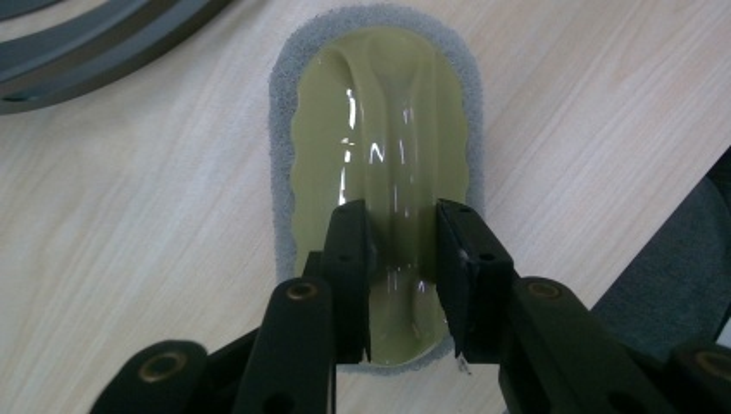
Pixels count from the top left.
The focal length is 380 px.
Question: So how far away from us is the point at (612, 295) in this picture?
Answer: Roughly 10.2 in.

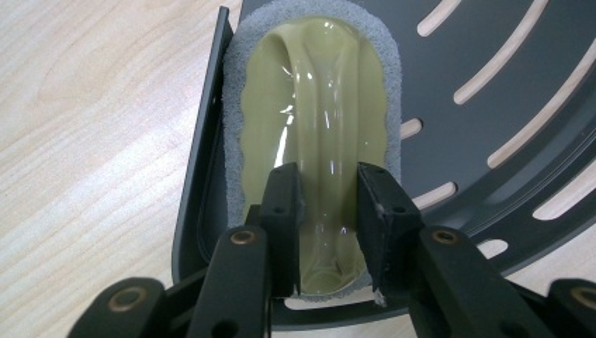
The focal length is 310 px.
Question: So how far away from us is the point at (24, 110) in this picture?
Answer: Roughly 5.8 in.

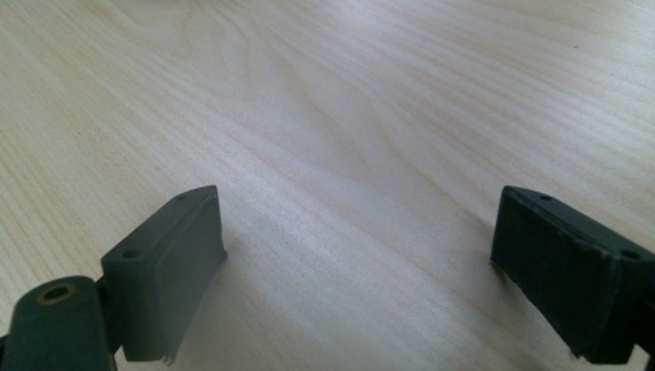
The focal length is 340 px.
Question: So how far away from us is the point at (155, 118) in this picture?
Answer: Roughly 6.4 in.

